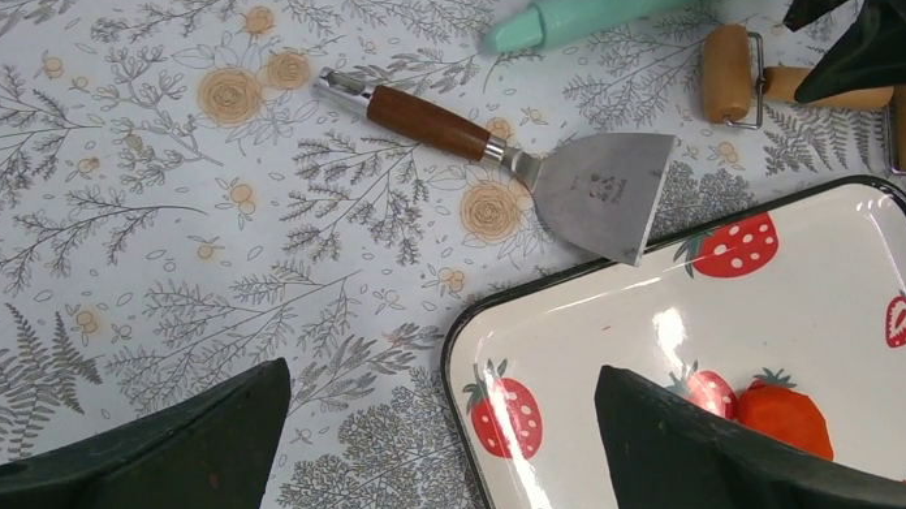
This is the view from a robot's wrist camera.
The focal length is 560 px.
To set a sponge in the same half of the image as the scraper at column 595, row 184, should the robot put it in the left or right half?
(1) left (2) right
(2) right
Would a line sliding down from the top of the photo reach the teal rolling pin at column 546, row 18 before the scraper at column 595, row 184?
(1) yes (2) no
(1) yes
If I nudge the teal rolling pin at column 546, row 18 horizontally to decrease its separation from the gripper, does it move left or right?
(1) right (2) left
(2) left
